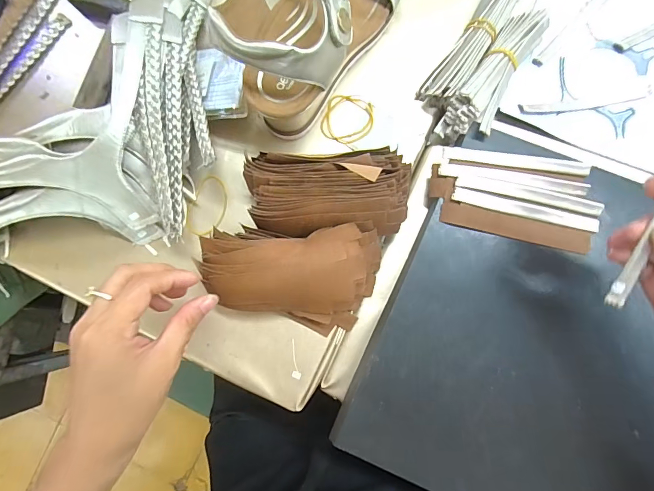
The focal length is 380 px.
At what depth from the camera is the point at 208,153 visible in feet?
1.013

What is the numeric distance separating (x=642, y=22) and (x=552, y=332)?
30.1cm

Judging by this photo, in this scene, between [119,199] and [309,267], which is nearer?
[309,267]

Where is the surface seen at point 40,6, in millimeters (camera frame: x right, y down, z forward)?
(-288, -241, 385)

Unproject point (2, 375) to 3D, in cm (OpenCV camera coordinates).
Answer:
(-53.6, 21.4, 63.1)

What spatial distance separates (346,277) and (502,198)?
5.93 inches

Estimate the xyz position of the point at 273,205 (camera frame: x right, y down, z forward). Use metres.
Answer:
(-0.043, -0.033, 0.306)

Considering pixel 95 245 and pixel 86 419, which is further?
pixel 95 245

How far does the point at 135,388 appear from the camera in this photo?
0.235 metres

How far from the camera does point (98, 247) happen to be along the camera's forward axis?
0.365 meters

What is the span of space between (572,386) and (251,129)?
14.17 inches

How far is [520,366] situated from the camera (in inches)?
12.33

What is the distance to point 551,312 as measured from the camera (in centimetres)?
31.9

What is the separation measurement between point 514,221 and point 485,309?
0.255 ft

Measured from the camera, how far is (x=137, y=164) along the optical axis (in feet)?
1.105

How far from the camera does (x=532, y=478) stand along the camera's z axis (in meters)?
0.305

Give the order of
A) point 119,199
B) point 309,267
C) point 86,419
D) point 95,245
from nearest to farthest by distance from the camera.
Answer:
point 86,419 → point 309,267 → point 119,199 → point 95,245

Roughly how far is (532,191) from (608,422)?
7.76 inches

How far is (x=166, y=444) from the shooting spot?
1.070 m

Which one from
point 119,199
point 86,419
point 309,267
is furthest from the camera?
point 119,199

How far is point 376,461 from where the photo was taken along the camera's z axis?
1.006 ft

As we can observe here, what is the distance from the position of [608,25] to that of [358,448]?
0.444 meters

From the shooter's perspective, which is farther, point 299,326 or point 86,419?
point 299,326
